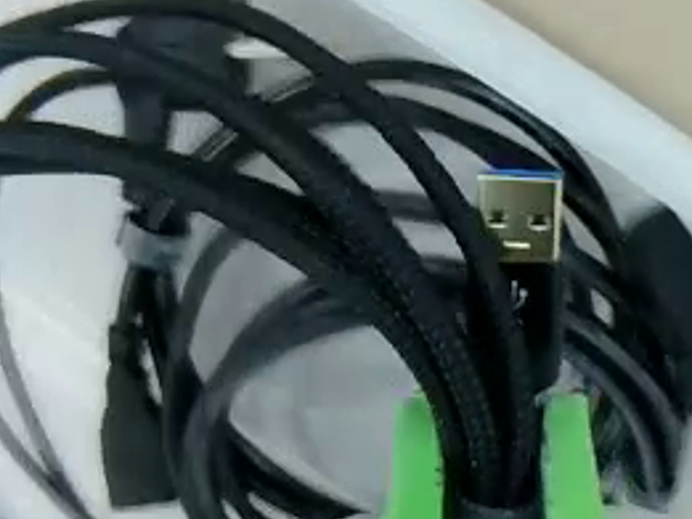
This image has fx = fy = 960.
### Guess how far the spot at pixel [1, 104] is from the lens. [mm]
315 mm

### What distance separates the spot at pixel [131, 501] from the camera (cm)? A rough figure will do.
30 cm

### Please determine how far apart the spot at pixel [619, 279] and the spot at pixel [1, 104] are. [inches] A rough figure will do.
8 in

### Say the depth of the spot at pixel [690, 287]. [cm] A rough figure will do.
23 cm

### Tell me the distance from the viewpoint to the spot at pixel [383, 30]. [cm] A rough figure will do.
28 cm

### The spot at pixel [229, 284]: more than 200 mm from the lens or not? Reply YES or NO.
YES

